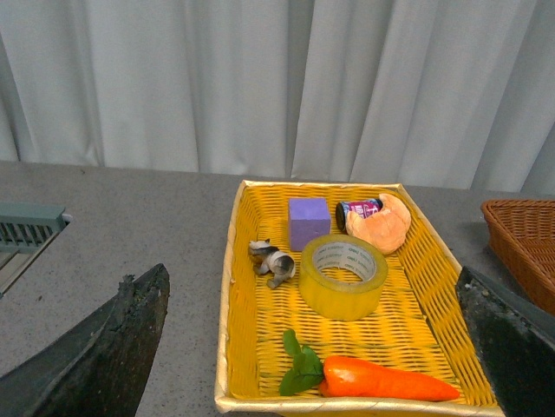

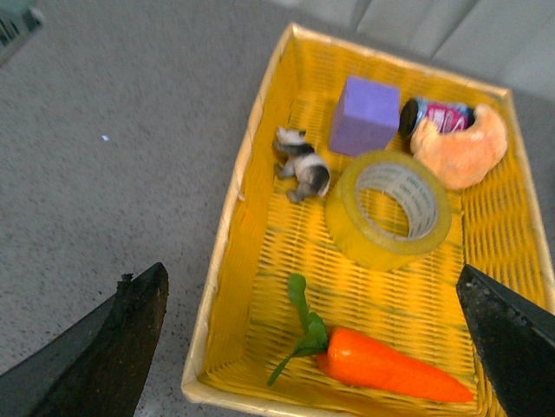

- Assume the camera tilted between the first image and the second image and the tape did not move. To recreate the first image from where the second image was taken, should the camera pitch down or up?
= up
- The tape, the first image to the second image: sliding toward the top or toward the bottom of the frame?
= toward the top
